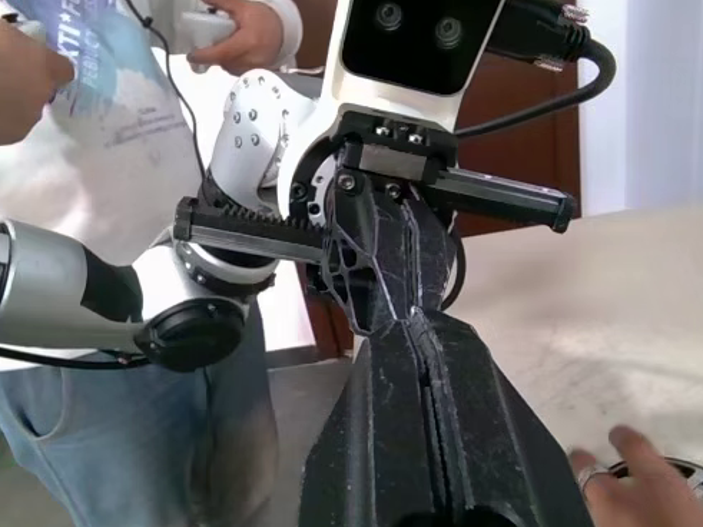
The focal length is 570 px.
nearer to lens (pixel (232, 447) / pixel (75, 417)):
pixel (75, 417)
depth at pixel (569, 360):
17.8 inches
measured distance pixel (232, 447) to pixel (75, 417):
10.2 inches
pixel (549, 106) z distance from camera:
8.2 inches
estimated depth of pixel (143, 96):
21.3 inches
